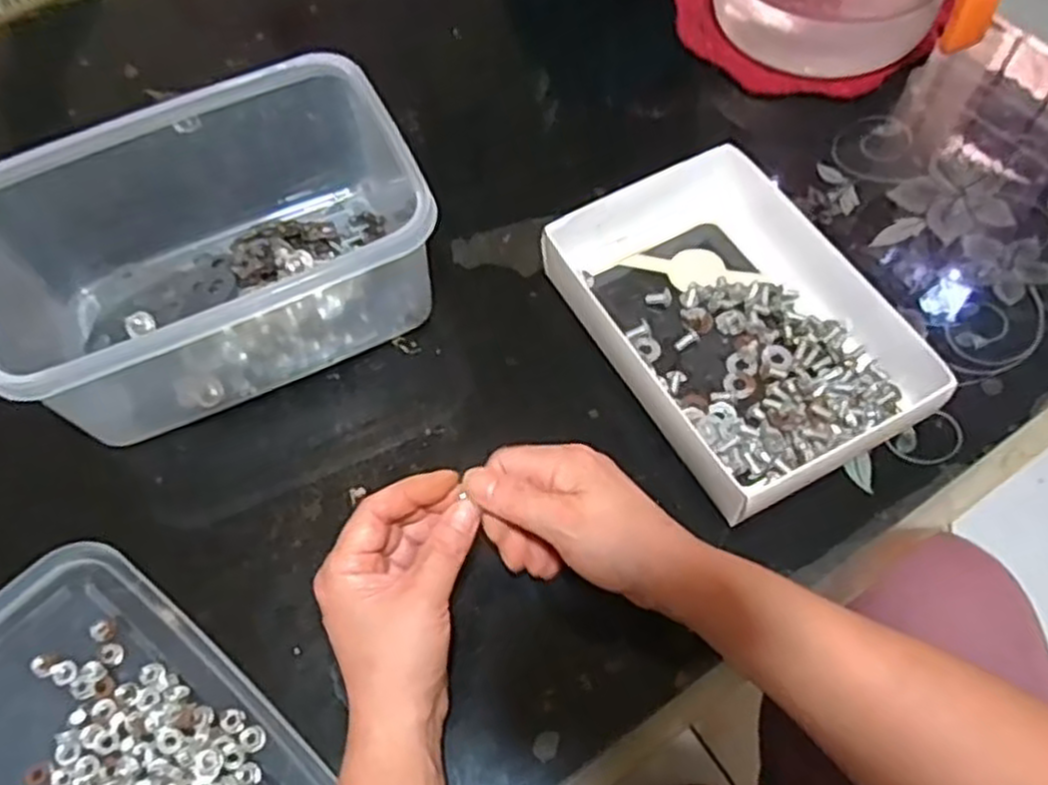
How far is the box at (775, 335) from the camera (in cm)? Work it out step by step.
Opposite edges: (635, 182), (844, 468)
True size: about 20.8 cm
Size in the image = sqrt((844 - 635)^2 + (468 - 182)^2) = 354 px
Focal length: about 770 px
Depth = focal length * true size / size in the image = 770 * 20.8 / 354 = 45.2 cm
